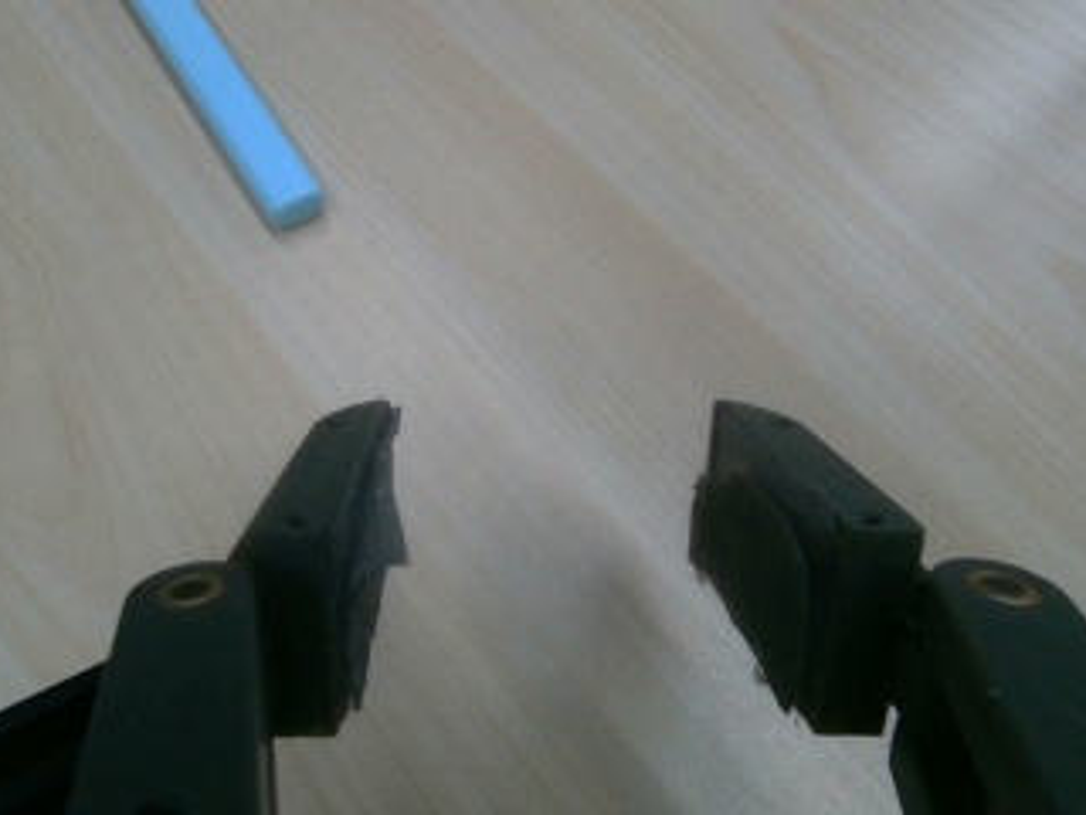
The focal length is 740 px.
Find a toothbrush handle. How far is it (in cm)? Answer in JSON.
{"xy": [225, 110], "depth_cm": 16.3}
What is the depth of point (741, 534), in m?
0.083
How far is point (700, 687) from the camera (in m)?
0.126
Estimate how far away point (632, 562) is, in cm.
13.4
